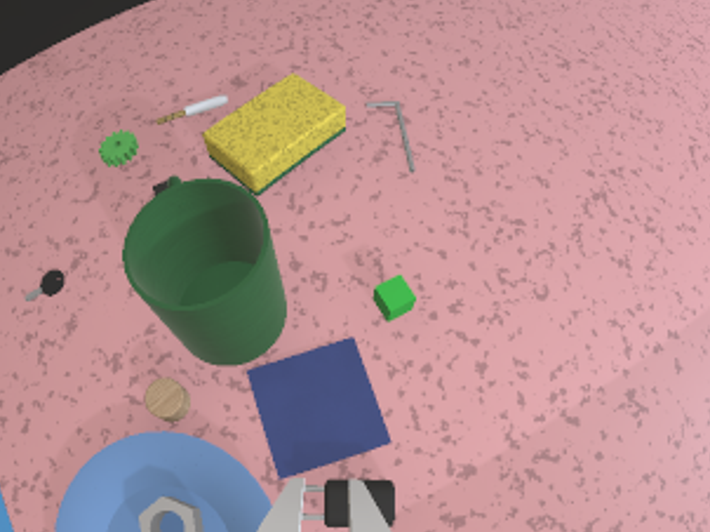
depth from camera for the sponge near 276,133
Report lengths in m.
0.406 m.
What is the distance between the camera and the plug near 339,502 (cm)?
28.4 cm.
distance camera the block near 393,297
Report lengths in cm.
35.2 cm.
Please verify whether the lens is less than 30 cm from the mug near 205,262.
No.
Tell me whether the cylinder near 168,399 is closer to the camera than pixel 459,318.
Yes.
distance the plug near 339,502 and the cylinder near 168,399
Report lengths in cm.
13.6 cm.
